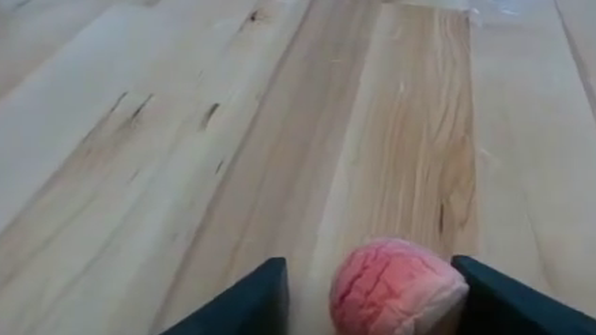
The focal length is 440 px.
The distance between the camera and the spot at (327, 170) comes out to 13.9 centimetres.
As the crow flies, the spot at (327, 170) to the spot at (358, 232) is 2.6 centimetres.
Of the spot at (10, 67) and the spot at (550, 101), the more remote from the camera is the spot at (10, 67).
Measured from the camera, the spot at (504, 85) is 17.0 centimetres away.
